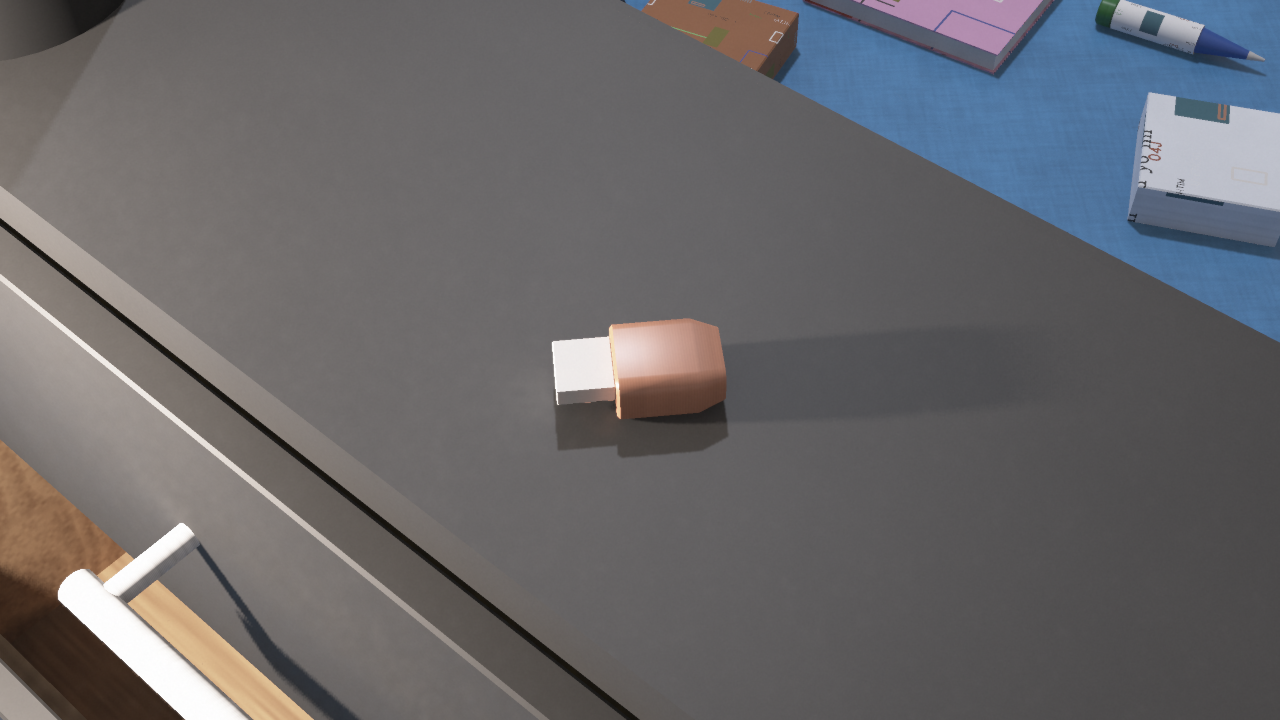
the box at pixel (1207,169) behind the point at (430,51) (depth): 0.399 metres
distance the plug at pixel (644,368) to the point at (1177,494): 0.113 metres
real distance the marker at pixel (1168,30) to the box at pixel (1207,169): 0.135 metres
